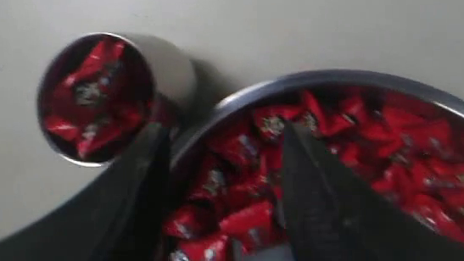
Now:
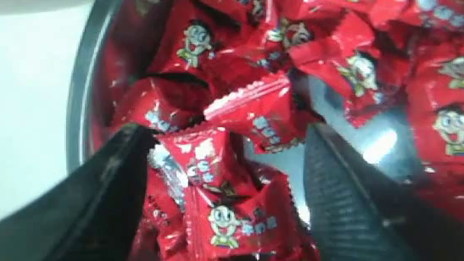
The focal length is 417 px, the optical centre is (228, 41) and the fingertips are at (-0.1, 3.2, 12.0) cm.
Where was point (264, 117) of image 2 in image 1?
[255, 228]
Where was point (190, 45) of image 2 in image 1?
[211, 182]
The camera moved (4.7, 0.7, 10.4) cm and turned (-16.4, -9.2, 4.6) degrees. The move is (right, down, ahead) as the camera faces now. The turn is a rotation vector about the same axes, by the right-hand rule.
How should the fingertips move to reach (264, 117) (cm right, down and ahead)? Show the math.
Same point in image 1: (255, 228)
Lens distortion: small
With the camera's turn undone = (255, 228) rotated by (16.4, 9.2, -4.6) degrees = (329, 95)
Parallax in x = 329 - 264 = 65 px
Pixels from centre = 329 - 228 = 101 px
Depth = (focal length * move right - pixels from centre * move ahead) / parallax = (417 * 4.7 - 101 * 10.4) / 65 = (1959.9 - 1050.4) / 65 = 909.5 / 65 = 14.0 cm
Right of the camera = (x - centre x) * depth / focal length = (264 - 228) * 14.0 / 417 = 1.2 cm
Down from the camera = (y - centre y) * depth / focal length = (117 - 41) * 14.0 / 417 = 2.6 cm
Offset = (right, down, depth) - fingertips = (1.2, 2.6, 14.0) - (-0.1, 3.2, 12.0) = (1.3, -0.6, 2.0) cm
Is that point where the fingertips would close? no
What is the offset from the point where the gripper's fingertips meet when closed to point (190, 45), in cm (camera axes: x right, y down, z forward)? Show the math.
Same point in image 1: (211, 182)
Lens distortion: small
With the camera's turn undone = (211, 182) rotated by (16.4, 9.2, -4.6) degrees = (284, 56)
Parallax in x = 284 - 190 = 94 px
Pixels from centre = 284 - 228 = 56 px
Depth = (focal length * move right - pixels from centre * move ahead) / parallax = (417 * 4.7 - 56 * 10.4) / 94 = (1959.9 - 582.4) / 94 = 1377.5 / 94 = 14.7 cm
Right of the camera = (x - centre x) * depth / focal length = (190 - 228) * 14.7 / 417 = -1.3 cm
Down from the camera = (y - centre y) * depth / focal length = (45 - 41) * 14.7 / 417 = 0.1 cm
Offset = (right, down, depth) - fingertips = (-1.3, 0.1, 14.7) - (-0.1, 3.2, 12.0) = (-1.2, -3.1, 2.7) cm
Is that point where the fingertips would close? no
